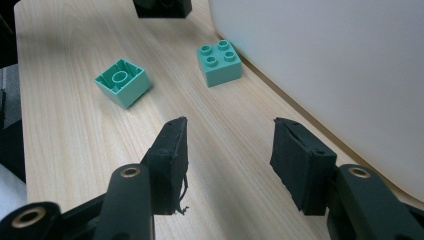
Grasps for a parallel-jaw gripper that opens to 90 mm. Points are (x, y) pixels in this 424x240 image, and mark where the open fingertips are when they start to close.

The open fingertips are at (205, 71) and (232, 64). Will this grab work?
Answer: No

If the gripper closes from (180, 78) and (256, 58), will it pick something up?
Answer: Yes

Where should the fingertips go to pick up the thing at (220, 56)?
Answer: [[190, 76], [247, 59]]

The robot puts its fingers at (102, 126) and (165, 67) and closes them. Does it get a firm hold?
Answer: Yes

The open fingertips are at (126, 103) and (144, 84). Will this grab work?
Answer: No

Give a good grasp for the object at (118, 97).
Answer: [[116, 112], [152, 76]]

